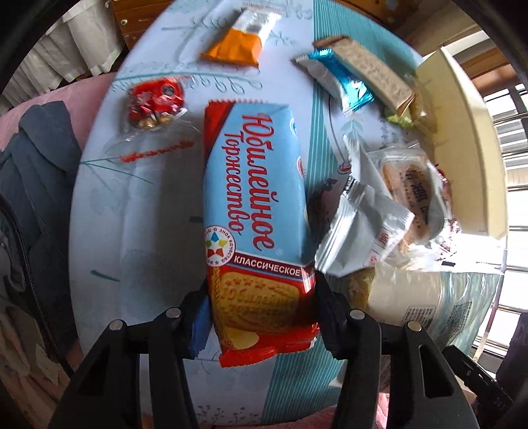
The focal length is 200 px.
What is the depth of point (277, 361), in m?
0.155
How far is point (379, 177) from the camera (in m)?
0.111
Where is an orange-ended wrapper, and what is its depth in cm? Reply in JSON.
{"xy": [234, 49], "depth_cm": 13.1}
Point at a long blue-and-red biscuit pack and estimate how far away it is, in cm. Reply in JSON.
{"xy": [254, 185], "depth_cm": 10.3}
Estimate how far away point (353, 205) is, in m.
0.099
